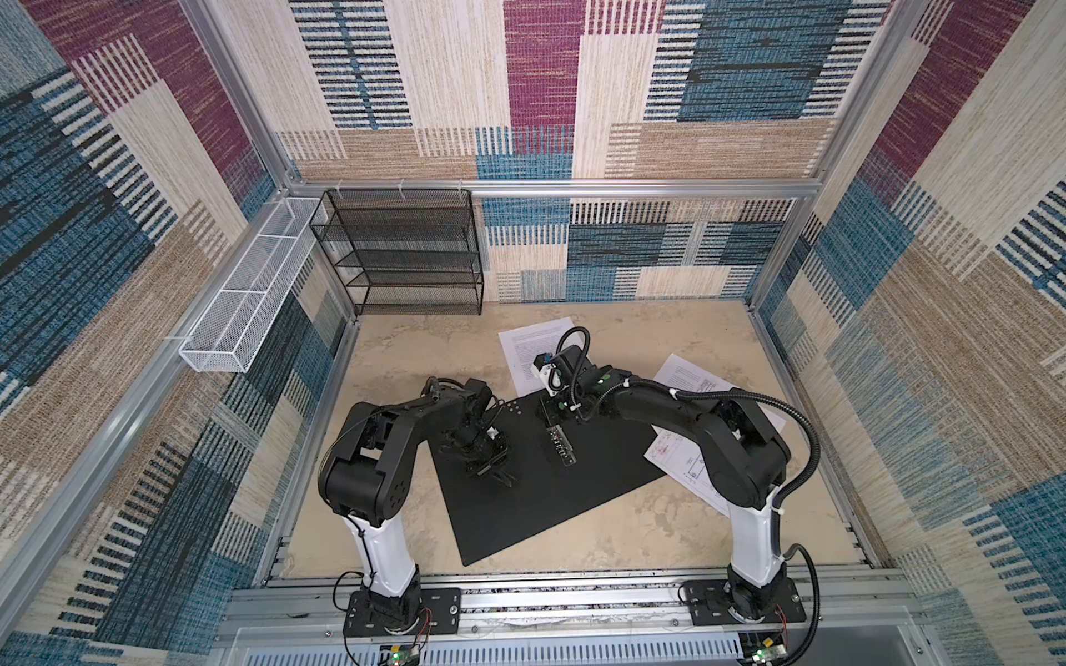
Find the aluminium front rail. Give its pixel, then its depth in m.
(493, 609), 0.761 m
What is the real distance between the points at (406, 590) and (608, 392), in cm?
43.9
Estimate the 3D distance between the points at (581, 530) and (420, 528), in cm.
32.4
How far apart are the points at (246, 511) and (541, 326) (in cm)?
78.8
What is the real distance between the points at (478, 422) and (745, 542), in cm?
46.9
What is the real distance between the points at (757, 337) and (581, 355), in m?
0.654
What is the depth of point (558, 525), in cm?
84.7
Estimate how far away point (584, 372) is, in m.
0.763
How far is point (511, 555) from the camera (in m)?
0.811
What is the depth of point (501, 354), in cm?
112.8
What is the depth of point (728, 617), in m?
0.737
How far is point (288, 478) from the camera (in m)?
0.950
